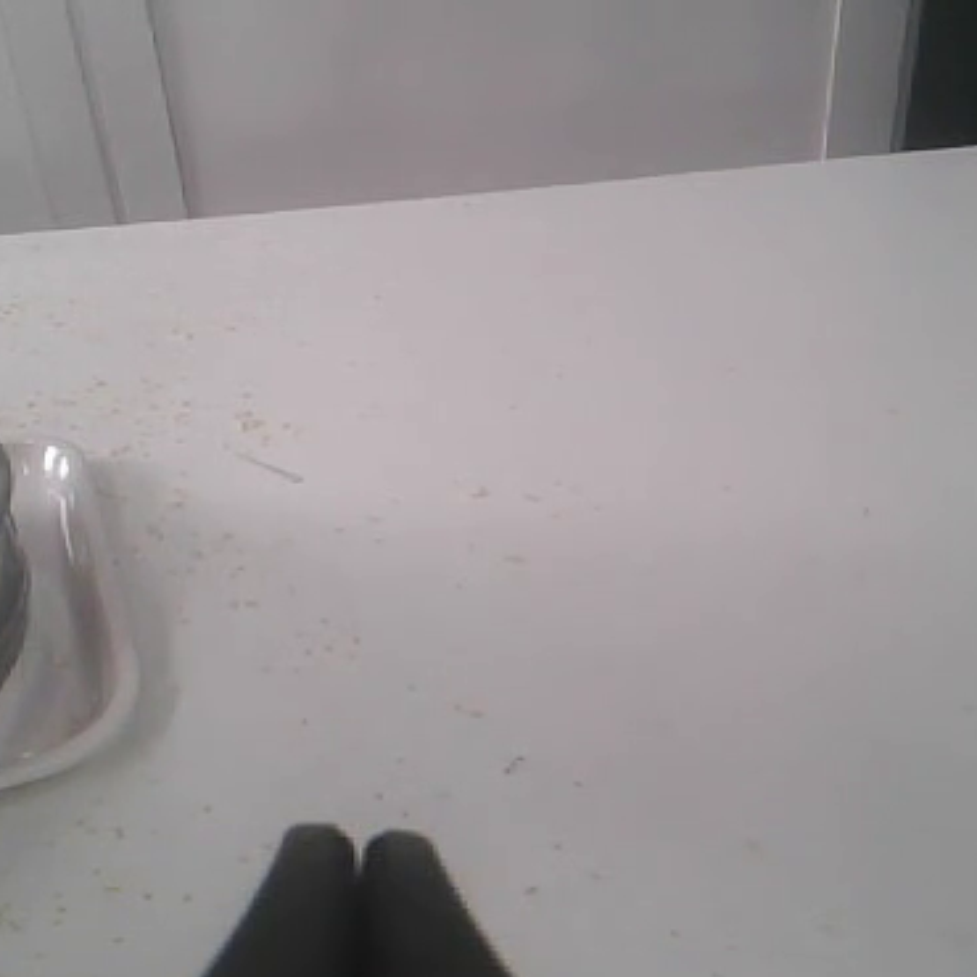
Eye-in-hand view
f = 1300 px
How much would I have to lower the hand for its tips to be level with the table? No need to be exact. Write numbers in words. sixteen centimetres
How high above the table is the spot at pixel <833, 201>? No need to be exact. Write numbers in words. zero centimetres
